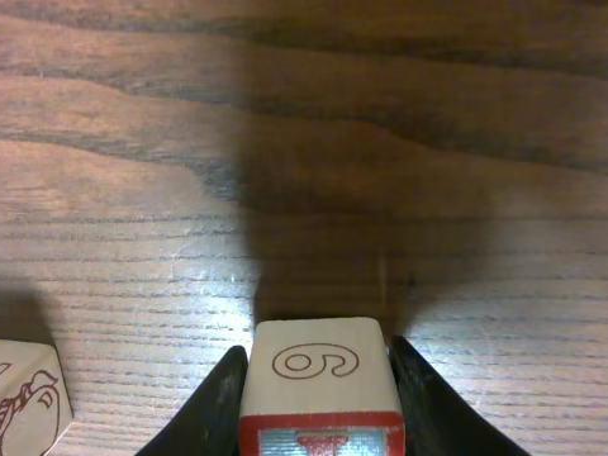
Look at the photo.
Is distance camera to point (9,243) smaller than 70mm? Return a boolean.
False

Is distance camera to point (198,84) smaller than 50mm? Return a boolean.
False

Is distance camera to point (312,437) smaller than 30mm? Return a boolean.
False

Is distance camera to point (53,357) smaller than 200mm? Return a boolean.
True

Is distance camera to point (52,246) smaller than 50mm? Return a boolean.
False

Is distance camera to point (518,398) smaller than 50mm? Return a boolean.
False

